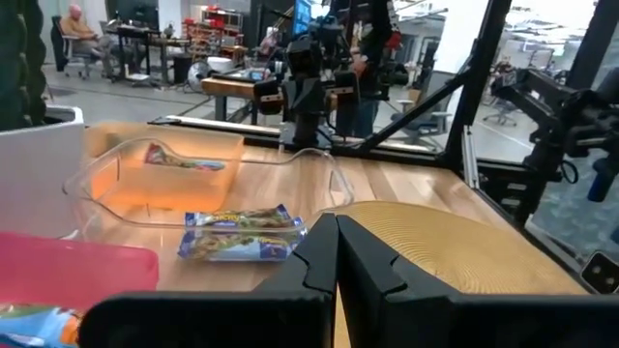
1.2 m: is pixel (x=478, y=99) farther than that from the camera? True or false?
false
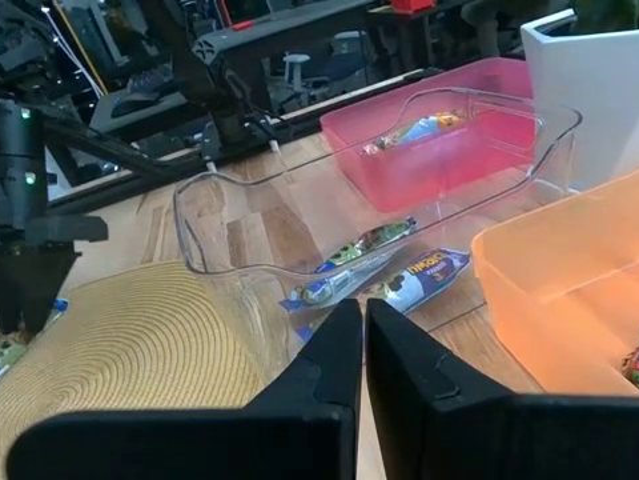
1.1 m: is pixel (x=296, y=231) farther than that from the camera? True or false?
false
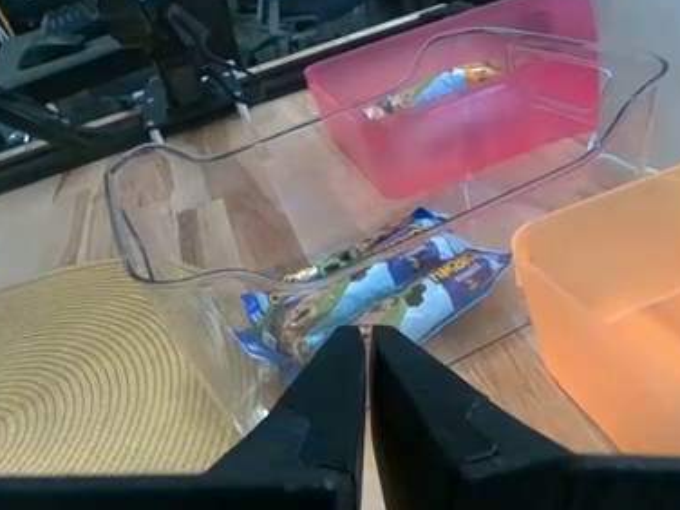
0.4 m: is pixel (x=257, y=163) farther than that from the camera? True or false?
true
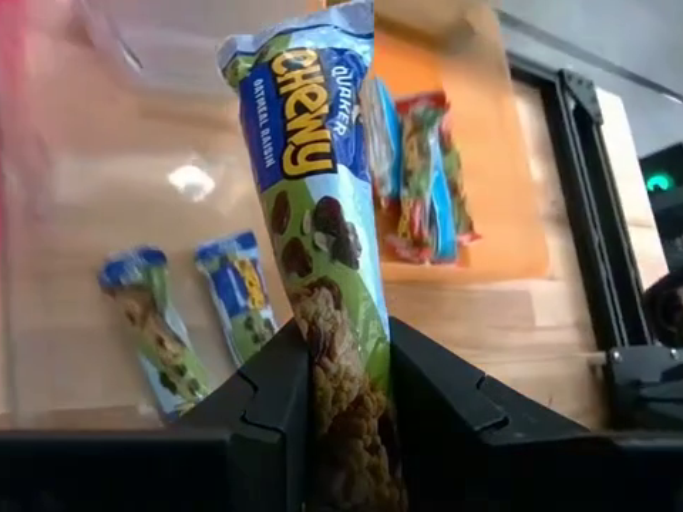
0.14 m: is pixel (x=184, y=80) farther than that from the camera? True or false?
true
